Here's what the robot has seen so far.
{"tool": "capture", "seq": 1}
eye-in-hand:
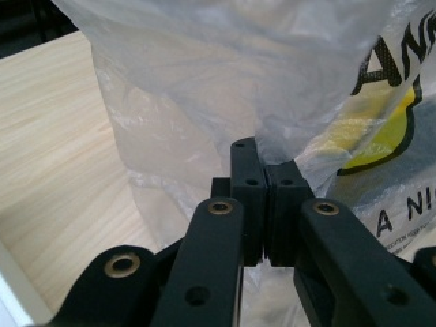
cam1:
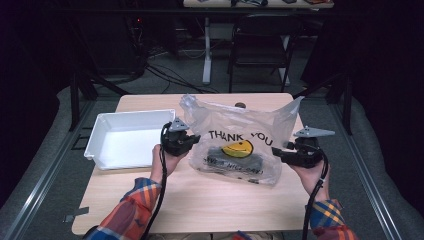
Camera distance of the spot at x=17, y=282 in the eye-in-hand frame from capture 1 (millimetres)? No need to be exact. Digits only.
166

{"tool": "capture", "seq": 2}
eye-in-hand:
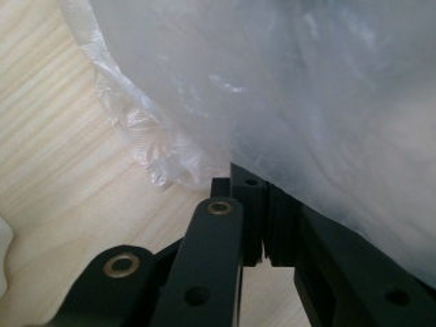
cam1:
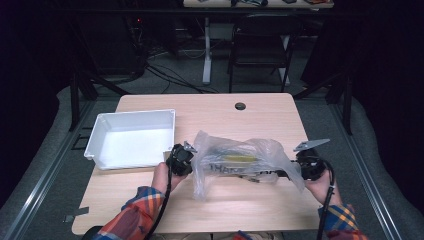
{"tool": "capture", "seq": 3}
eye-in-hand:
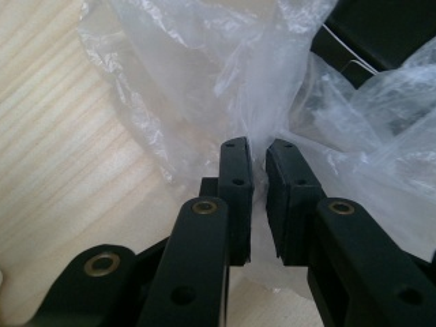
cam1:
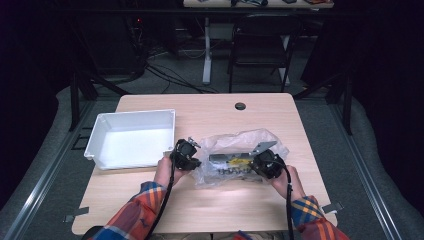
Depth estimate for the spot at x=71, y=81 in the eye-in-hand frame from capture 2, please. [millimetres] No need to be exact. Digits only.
151

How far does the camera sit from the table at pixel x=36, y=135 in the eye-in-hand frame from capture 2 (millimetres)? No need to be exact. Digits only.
144

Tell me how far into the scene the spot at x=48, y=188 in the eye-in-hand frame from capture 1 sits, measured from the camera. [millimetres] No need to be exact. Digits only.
249

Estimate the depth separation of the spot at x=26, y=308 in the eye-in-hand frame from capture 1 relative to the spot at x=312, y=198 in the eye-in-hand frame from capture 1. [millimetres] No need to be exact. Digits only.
47

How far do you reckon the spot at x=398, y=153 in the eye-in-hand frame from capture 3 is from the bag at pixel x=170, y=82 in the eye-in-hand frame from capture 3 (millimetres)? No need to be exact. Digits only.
96

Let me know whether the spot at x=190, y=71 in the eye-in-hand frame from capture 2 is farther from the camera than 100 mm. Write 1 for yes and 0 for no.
1

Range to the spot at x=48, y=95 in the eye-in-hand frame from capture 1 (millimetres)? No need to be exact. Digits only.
313

